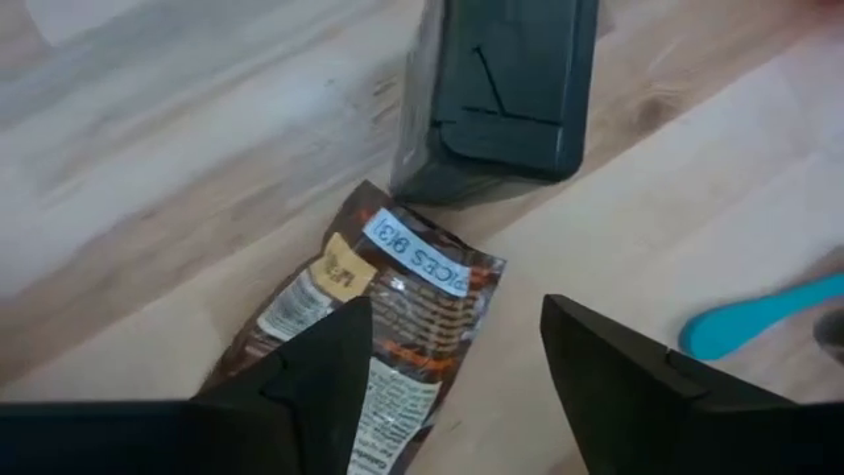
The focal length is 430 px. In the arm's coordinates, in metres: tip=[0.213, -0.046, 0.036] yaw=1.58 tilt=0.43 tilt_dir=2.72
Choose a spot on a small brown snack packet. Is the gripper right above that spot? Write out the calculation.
Small brown snack packet: at (420, 306)
Spot straight below the gripper: (446, 307)
Error right in the image: about -0.008 m
Error up in the image: about 0.000 m
Image right, in the arm's axes = (cos(yaw), sin(yaw)) = (cos(1.58), sin(1.58)) = (-0.009, 1.000)
Image up, in the arm's axes = (-sin(yaw), cos(yaw)) = (-1.000, -0.009)
Move = error right * image right + error up * image up = -0.008 * (-0.009, 1.000) + 0.000 * (-1.000, -0.009) = (0.000, -0.008) m
Goal = tip + move = (0.213, -0.046) + (0.000, -0.008) = (0.213, -0.054) m
Distance to move = sqrt(0.000^2 + (-0.008)^2) = 0.008 m
Lined up (within 0.02 m)? 0.008 < 0.02, so yes
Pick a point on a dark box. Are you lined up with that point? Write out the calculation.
Dark box: at (495, 86)
Spot straight below the gripper: (446, 307)
Error right in the image: about -0.004 m
Error up in the image: about 0.045 m
Image right, in the arm's axes = (cos(yaw), sin(yaw)) = (cos(1.58), sin(1.58)) = (-0.009, 1.000)
Image up, in the arm's axes = (-sin(yaw), cos(yaw)) = (-1.000, -0.009)
Move = error right * image right + error up * image up = -0.004 * (-0.009, 1.000) + 0.045 * (-1.000, -0.009) = (-0.045, -0.004) m
Goal = tip + move = (0.213, -0.046) + (-0.045, -0.004) = (0.168, -0.050) m
Distance to move = sqrt((-0.045)^2 + (-0.004)^2) = 0.045 m
Lined up (within 0.02 m)? 0.045 >= 0.02, so no
